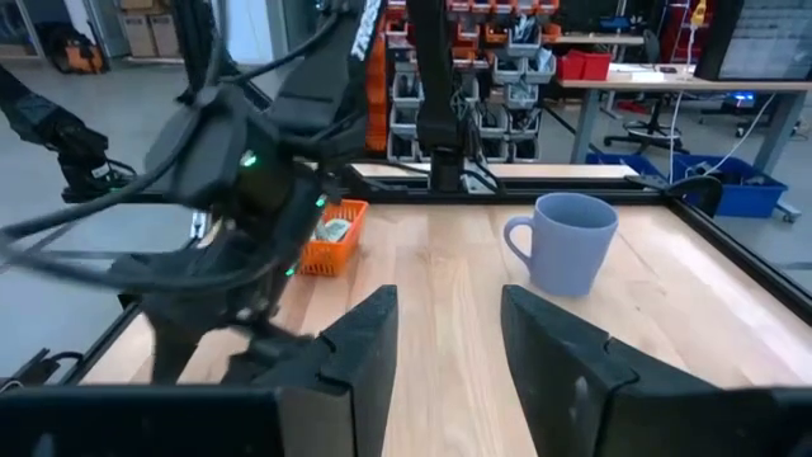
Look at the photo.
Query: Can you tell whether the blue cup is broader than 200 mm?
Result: No.
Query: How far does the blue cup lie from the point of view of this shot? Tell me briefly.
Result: The camera sees the blue cup at a depth of 452 mm.
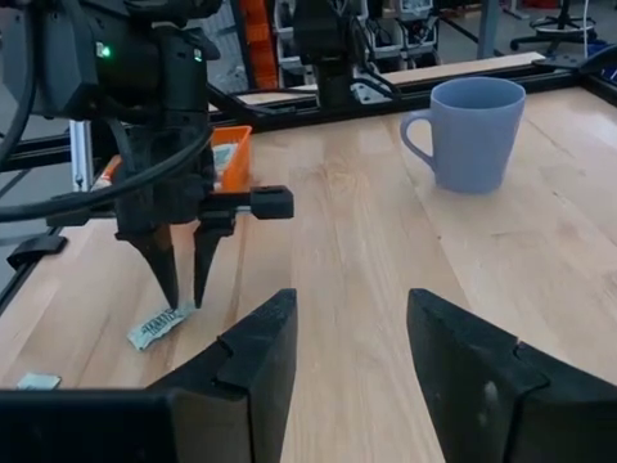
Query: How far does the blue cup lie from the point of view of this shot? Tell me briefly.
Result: The camera sees the blue cup at a depth of 379 mm.
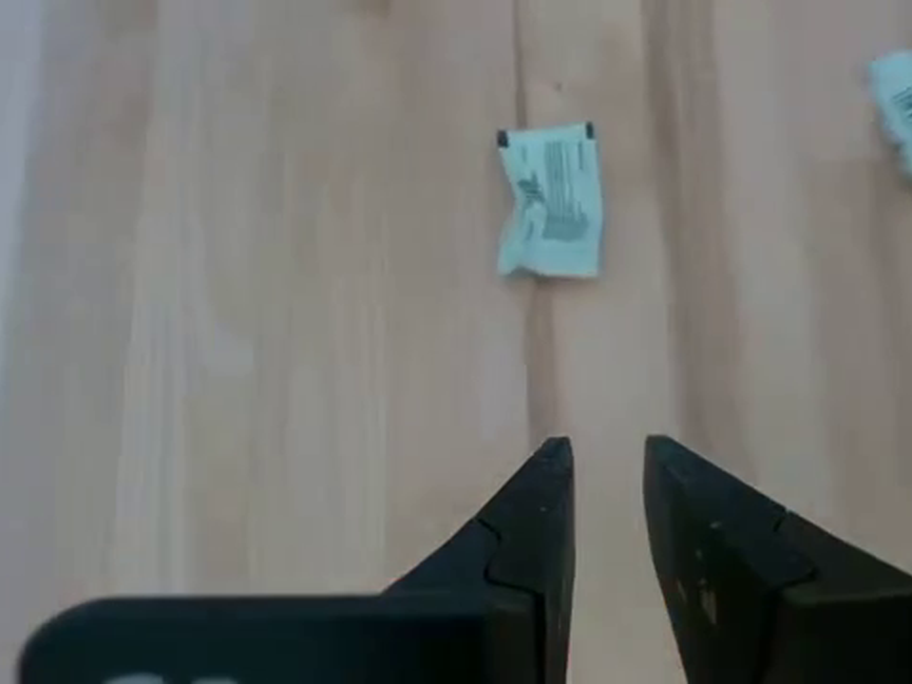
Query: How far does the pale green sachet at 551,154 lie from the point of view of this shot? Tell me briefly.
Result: The camera sees the pale green sachet at 551,154 at a depth of 213 mm.
